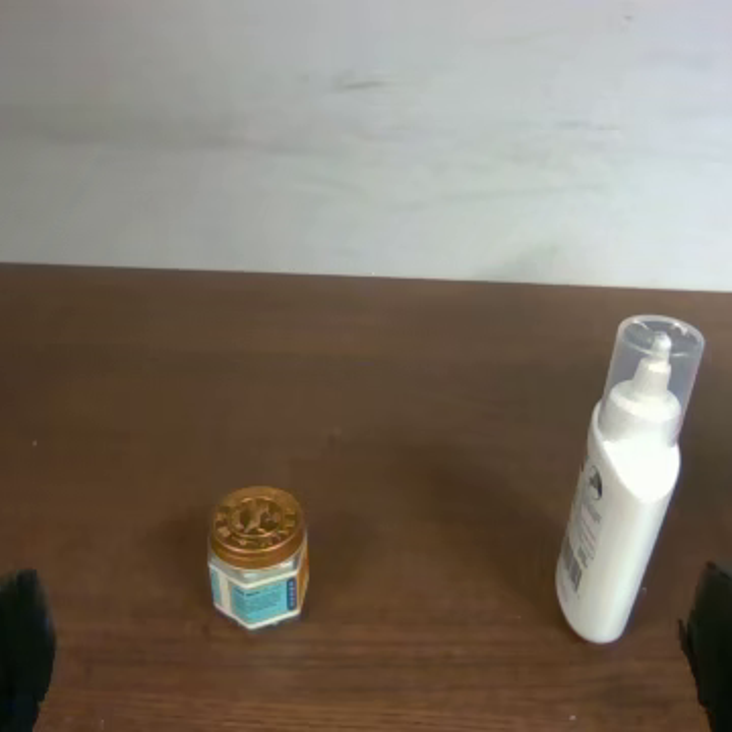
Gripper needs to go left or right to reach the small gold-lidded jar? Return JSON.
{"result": "left"}
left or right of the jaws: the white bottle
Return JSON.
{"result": "right"}
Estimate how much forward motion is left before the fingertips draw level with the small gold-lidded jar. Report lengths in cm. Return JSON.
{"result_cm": 13.3}
